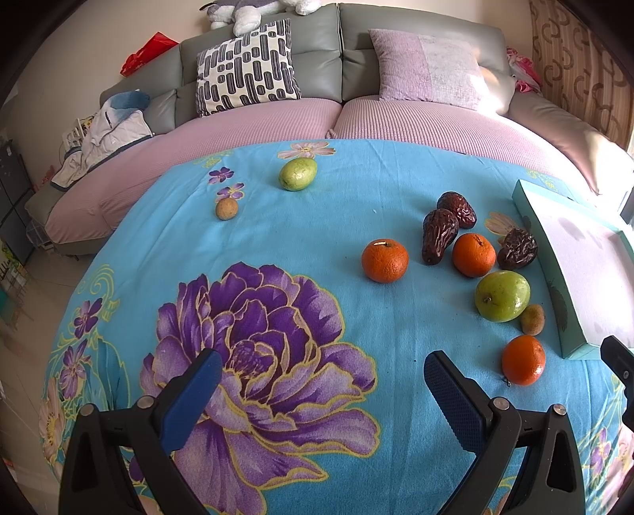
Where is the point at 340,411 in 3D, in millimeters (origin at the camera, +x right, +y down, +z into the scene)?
(11, 78, 129)

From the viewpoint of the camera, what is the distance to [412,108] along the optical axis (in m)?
0.490

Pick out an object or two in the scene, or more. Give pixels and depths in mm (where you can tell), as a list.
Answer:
- big green fruit (502, 295): 134 mm
- patterned cushion (248, 67)
- turquoise floral cloth (277, 237): 225 mm

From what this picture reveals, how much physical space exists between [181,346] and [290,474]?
0.119 metres

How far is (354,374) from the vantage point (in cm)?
14.2

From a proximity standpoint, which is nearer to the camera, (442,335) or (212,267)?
(442,335)

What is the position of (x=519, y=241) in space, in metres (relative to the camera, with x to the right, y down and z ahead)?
(0.185, -0.036, 0.170)

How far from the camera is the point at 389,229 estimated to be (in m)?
0.221

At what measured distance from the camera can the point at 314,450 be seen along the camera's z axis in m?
0.114

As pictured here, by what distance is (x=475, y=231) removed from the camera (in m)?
0.212

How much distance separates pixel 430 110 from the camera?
48.1 centimetres

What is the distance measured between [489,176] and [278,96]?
70.1 centimetres

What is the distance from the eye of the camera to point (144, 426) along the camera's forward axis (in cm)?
5.0

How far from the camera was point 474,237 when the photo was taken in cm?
17.1

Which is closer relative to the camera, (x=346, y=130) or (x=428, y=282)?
(x=428, y=282)

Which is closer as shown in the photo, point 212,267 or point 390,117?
point 212,267

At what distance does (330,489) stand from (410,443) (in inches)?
2.07

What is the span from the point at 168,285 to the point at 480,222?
1.068 ft
